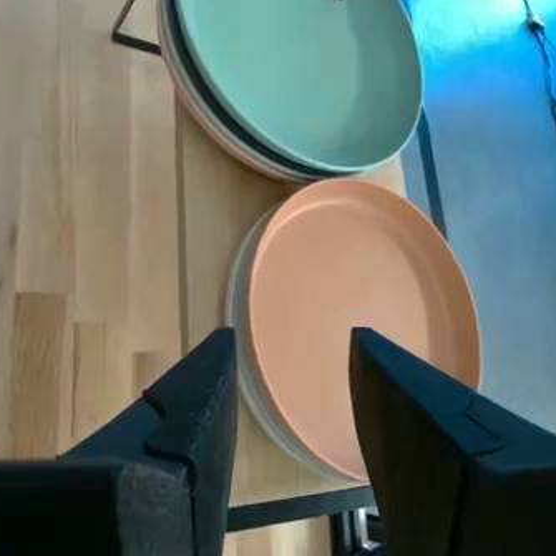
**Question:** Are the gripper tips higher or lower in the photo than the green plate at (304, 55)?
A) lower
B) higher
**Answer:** A) lower

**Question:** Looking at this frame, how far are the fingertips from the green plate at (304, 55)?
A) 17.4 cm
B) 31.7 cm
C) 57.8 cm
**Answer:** B) 31.7 cm

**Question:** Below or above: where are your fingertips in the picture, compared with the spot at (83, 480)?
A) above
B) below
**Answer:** A) above

